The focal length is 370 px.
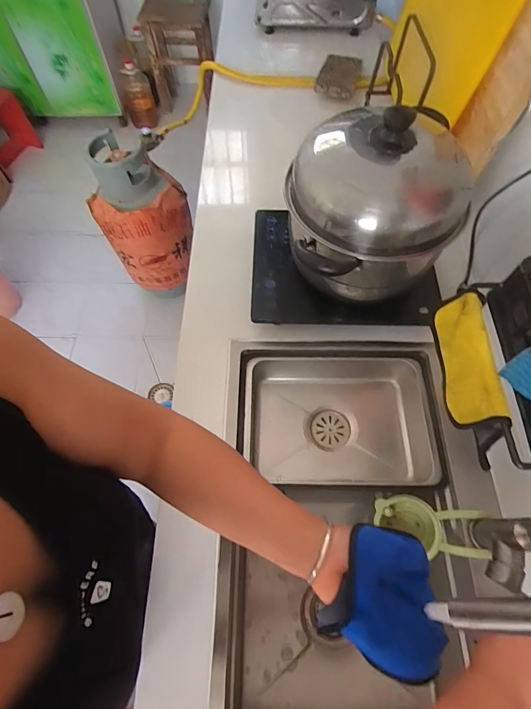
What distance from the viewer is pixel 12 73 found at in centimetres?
193.7

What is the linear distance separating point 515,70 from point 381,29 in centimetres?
85.4

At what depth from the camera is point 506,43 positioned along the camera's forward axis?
0.64 m

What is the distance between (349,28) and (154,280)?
1.10 metres

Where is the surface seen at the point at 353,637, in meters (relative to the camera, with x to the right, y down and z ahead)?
(0.097, 0.309, 0.408)

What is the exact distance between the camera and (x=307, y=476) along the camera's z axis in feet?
2.35

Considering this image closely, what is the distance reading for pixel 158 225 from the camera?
1.28 m

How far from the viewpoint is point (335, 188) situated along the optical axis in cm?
56.0

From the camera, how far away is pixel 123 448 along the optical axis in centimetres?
34.4

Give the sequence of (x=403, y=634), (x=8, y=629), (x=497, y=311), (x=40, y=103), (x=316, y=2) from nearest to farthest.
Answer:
(x=8, y=629), (x=403, y=634), (x=497, y=311), (x=316, y=2), (x=40, y=103)

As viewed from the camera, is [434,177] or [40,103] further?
[40,103]

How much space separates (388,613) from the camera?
1.329 ft

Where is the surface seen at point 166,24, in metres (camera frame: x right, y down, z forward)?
(-0.467, -1.557, 1.762)

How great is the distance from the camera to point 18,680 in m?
0.23

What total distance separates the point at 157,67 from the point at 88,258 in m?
1.16

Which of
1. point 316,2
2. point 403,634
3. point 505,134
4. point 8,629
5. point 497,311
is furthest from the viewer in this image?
point 316,2

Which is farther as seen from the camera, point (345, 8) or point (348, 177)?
point (345, 8)

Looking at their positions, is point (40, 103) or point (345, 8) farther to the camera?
point (40, 103)

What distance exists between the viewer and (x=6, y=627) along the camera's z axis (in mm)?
222

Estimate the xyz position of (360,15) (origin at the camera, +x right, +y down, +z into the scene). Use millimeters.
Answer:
(303, -1081, 1192)

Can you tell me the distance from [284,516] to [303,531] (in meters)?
0.03

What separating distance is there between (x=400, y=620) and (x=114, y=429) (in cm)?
36.3

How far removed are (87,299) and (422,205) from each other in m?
1.64
